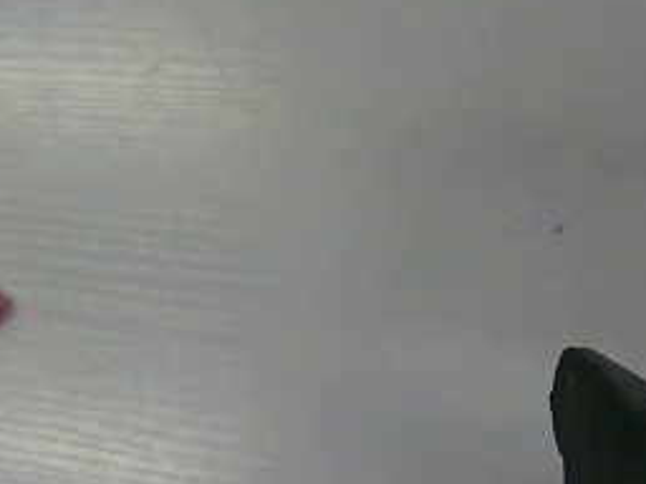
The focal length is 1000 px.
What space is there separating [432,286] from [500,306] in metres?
0.021

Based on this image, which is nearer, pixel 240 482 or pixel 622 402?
pixel 622 402

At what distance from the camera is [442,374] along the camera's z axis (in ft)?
0.981

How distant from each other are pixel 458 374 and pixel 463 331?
1.3 cm

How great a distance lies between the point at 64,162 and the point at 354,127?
92mm

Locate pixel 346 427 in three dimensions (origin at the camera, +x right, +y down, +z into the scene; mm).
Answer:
(7, 56, 302)

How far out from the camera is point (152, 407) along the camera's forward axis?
0.308m

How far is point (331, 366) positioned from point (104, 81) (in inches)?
4.44

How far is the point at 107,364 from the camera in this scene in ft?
1.014

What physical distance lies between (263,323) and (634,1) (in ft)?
0.478

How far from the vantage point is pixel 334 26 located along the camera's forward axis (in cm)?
30.0

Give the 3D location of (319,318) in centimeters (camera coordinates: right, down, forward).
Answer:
(-0.1, 2.3, 30.2)

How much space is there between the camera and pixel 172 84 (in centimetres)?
30.6

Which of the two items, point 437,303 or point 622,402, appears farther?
point 437,303

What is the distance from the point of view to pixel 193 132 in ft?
1.002

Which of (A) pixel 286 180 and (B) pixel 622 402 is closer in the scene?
(B) pixel 622 402

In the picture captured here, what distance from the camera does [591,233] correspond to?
294 mm

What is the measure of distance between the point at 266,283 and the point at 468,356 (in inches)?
2.55

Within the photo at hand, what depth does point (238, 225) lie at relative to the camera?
0.304 meters

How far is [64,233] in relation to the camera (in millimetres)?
310

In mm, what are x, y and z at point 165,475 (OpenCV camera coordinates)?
(-49, 73, 308)
